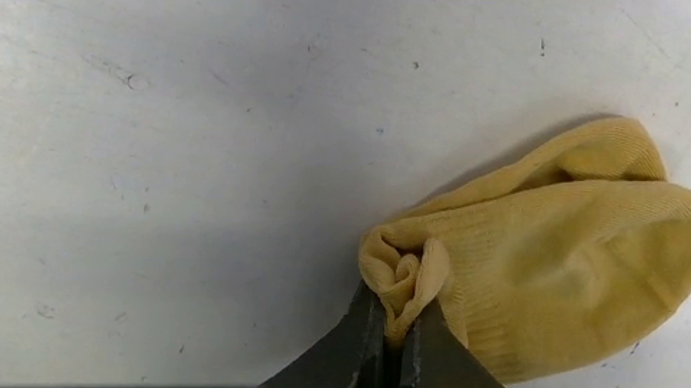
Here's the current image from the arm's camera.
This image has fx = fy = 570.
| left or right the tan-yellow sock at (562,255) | Right. |
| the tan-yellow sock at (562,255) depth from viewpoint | 16.5 cm. |
